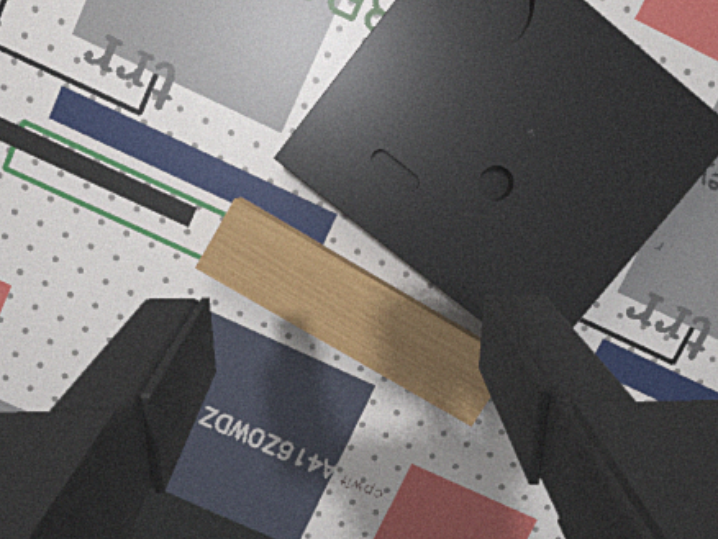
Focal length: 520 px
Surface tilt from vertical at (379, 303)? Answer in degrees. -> 90°
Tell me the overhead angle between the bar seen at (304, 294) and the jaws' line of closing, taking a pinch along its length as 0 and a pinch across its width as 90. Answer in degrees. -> 31°
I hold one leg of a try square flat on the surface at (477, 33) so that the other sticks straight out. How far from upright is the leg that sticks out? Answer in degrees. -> 0°
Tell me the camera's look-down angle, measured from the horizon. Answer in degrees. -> 79°
